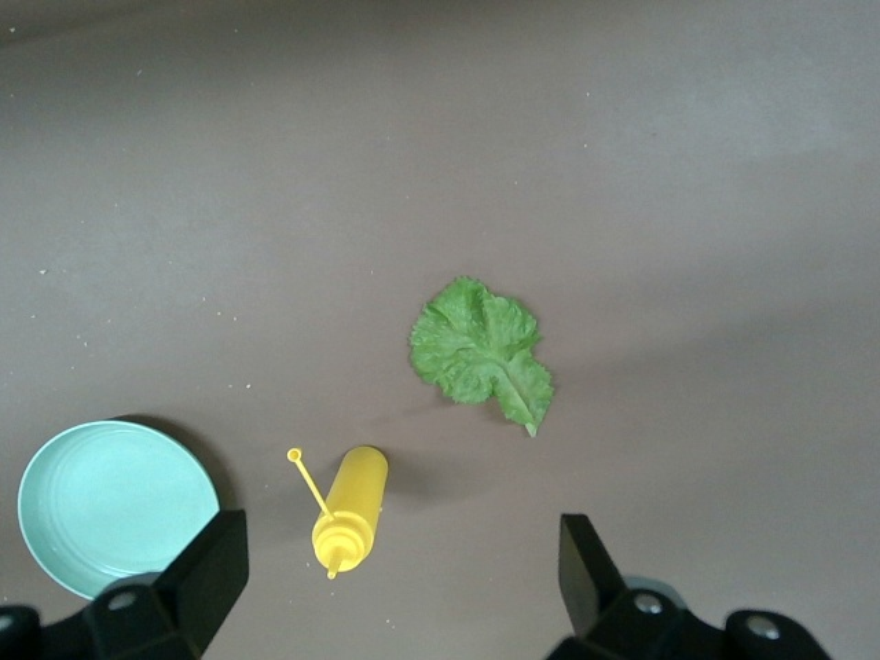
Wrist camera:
gap fingertips the lettuce leaf at x=481, y=352 (inches)	14
